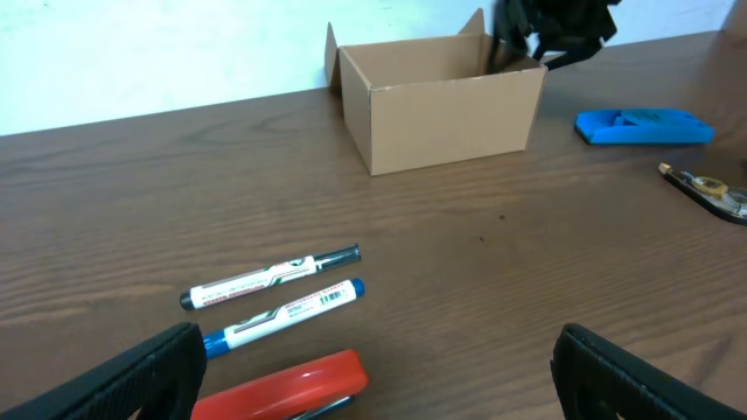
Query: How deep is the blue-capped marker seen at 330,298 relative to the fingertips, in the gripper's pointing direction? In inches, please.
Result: about 5.9 inches
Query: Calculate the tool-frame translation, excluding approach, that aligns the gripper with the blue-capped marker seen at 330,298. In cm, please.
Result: 3.2 centimetres left, 10.6 centimetres down
